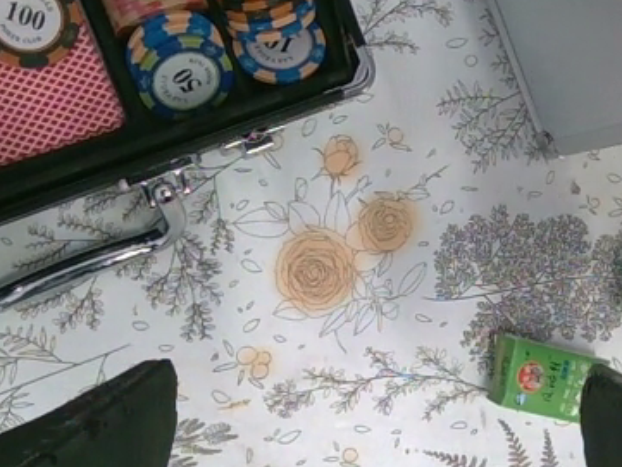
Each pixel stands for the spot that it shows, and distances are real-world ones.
Measure how far the spot at pixel x=192, y=181 and the spot at pixel x=517, y=50 are from each other. 6.6 inches.
Depth of the spot at pixel x=23, y=245 from the viewer? 13.1 inches.
I'd like the distance from the camera to the spot at pixel x=333, y=466. 14.1 inches.
